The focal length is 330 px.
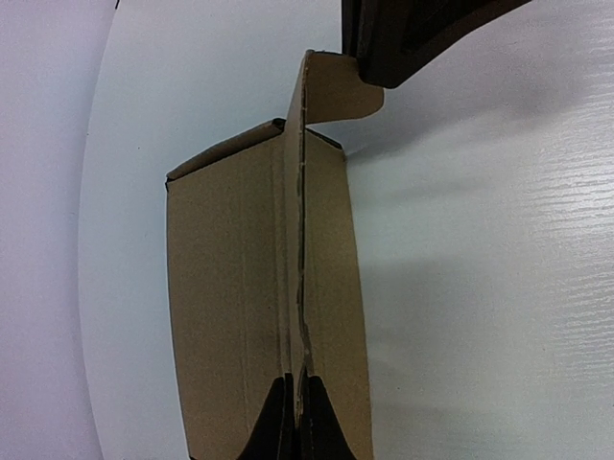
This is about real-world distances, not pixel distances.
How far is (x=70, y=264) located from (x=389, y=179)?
583mm

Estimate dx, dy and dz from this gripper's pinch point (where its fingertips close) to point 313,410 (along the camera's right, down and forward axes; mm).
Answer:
(4, -6, -20)

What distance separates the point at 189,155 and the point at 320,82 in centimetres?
18.6

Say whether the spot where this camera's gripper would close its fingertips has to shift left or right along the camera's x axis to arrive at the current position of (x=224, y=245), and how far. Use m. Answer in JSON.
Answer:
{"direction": "left", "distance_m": 0.033}

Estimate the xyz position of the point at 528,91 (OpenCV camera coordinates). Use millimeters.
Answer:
(102, -59, 111)

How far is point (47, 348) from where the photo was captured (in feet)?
1.42

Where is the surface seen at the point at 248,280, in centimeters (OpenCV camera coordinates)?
(-2.0, 2.3, 13.4)

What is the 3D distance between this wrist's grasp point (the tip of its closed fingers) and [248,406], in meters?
0.05

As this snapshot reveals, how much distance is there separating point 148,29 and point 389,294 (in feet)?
1.55

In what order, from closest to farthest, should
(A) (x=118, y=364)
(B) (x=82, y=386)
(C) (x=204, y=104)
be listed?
1. (C) (x=204, y=104)
2. (A) (x=118, y=364)
3. (B) (x=82, y=386)

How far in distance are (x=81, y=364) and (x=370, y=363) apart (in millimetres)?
578

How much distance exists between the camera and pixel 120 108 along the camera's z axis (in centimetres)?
39.9

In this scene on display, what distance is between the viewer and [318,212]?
0.14 m

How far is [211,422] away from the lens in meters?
0.14

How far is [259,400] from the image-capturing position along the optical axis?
0.409 feet

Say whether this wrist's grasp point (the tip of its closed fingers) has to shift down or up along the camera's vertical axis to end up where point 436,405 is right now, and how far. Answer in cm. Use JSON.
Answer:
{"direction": "down", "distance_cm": 3.2}

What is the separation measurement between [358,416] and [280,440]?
9.2cm

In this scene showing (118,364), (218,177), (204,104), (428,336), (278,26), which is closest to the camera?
(428,336)

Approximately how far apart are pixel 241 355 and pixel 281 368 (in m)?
0.02

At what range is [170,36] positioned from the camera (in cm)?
32.5

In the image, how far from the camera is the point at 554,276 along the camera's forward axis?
0.10 meters

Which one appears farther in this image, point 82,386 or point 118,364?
point 82,386

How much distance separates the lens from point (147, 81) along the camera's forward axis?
1.141 feet

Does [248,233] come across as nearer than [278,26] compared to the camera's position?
Yes

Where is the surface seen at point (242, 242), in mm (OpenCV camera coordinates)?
(-24, 8, 139)

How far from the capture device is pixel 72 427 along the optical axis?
428 millimetres

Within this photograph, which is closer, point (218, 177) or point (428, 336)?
point (428, 336)
